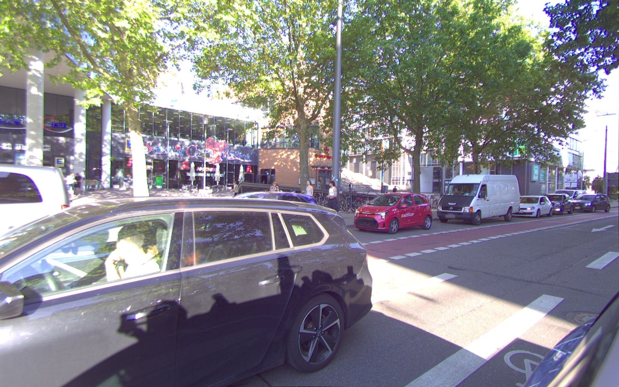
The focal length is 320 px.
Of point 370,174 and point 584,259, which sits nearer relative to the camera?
point 584,259

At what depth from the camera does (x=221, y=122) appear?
156 ft

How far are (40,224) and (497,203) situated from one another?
18.6 metres

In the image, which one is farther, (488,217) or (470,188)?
(488,217)

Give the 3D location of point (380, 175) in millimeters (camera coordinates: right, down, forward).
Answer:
(17981, -3163, 76479)

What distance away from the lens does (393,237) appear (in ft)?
34.3

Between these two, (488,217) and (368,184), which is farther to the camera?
(368,184)

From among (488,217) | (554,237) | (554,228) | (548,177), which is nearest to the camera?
(554,237)

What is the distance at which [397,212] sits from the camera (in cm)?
1169

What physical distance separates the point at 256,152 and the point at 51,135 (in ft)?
76.3

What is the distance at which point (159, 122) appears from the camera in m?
48.3

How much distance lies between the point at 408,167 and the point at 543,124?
151ft

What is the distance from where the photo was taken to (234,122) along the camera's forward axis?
44142 millimetres

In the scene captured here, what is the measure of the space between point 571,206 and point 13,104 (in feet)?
179

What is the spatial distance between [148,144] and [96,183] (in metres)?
7.35

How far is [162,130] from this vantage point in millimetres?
39837

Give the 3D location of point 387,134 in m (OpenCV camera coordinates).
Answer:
(7.77, -5.04, 30.27)

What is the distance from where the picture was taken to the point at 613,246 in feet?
29.0

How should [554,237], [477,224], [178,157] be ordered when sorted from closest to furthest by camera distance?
[554,237] → [477,224] → [178,157]

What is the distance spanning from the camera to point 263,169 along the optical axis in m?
50.1

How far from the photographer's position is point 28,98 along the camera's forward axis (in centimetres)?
1967

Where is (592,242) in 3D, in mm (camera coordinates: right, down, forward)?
(8766, 1535, 9784)

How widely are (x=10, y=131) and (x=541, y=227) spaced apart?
4217 cm
